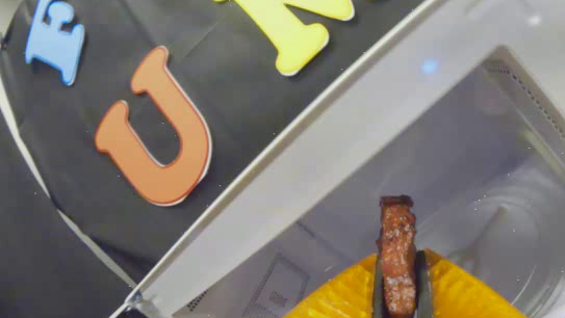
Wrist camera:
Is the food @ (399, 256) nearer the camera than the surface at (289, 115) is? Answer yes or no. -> yes
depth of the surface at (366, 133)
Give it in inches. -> 4.9 in
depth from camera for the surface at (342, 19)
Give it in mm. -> 525 mm
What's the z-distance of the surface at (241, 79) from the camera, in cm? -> 59.8 cm
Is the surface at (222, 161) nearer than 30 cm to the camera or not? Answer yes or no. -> no
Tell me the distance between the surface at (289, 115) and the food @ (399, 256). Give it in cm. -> 48.4 cm
